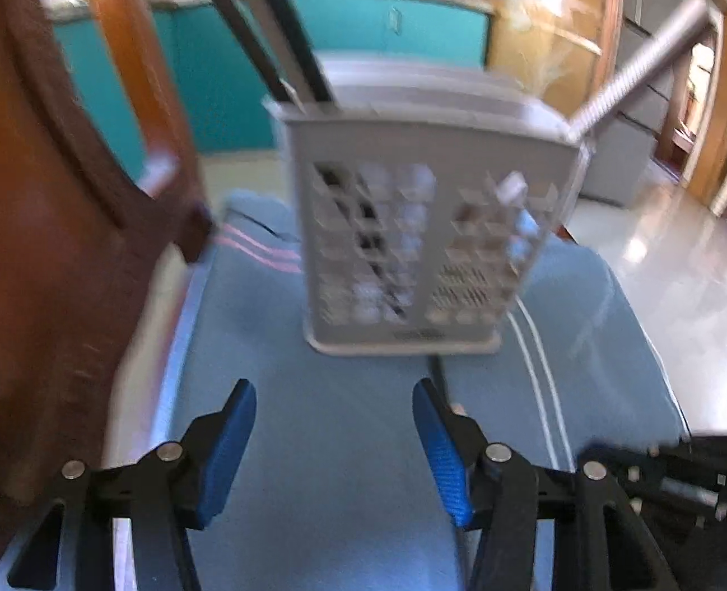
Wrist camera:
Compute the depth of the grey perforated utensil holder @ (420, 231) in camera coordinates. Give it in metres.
0.143

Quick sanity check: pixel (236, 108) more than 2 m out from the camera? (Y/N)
N

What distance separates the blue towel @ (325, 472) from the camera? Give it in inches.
6.3

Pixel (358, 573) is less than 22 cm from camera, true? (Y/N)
Y

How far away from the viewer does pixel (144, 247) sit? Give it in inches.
7.0

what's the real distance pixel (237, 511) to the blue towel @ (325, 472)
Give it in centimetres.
5.1

